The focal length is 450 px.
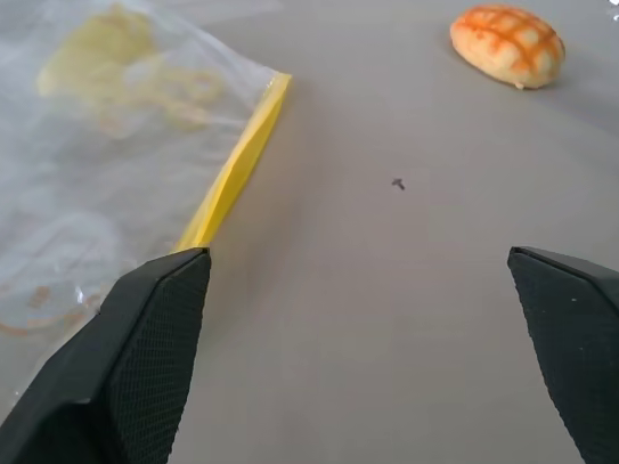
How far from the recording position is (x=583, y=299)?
7.5 centimetres

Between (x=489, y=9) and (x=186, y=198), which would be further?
(x=489, y=9)

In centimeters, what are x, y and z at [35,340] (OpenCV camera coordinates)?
(-8.6, 3.4, 14.2)

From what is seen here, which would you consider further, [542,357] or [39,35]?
[39,35]

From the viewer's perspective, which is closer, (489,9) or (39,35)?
(39,35)

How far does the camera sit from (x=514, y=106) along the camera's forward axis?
312 millimetres

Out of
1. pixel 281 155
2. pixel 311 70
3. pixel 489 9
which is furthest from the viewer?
pixel 489 9

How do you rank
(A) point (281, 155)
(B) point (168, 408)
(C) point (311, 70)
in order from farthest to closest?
(C) point (311, 70)
(A) point (281, 155)
(B) point (168, 408)

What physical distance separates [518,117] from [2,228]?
11.86 inches

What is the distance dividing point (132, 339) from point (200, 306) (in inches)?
1.21

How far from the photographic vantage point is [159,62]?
24.5cm

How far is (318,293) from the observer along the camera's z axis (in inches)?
6.95

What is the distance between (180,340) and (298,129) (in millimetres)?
182

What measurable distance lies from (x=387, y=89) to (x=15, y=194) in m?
0.219

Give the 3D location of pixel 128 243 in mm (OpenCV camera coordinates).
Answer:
(-69, 4, 174)

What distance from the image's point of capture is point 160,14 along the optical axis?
10.26 inches

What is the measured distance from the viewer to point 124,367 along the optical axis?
61 mm

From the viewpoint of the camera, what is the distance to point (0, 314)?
0.475ft

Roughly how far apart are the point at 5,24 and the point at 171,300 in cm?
25.9

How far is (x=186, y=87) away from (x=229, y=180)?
0.078 meters

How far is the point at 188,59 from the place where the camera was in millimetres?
252

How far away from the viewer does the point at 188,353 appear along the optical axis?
84 mm

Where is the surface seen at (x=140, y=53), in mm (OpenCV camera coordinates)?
(-92, -98, 245)
